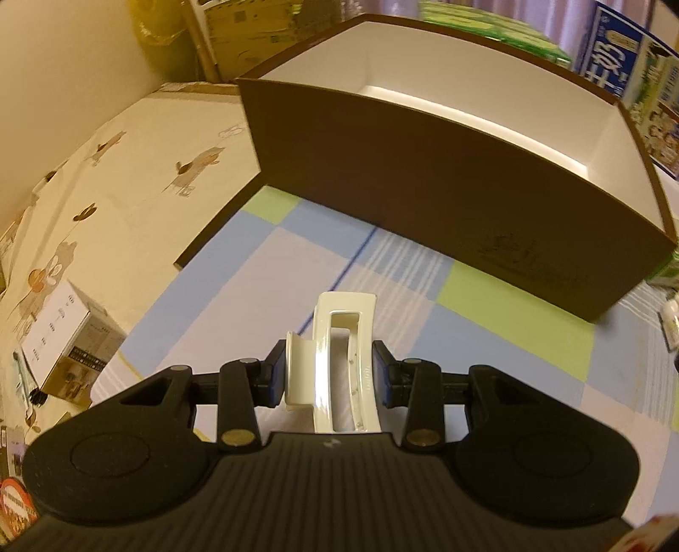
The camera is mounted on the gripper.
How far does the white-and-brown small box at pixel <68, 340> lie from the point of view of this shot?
I'd estimate 16.5 inches.
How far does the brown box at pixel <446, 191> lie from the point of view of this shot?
I'd estimate 7.7 inches.
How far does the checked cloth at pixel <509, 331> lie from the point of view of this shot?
I'd estimate 8.6 inches.
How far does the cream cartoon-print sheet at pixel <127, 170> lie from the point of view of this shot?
I'd estimate 30.9 inches.
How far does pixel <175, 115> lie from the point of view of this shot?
I'd estimate 36.2 inches.
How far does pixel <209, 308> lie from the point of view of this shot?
I'd estimate 9.6 inches.
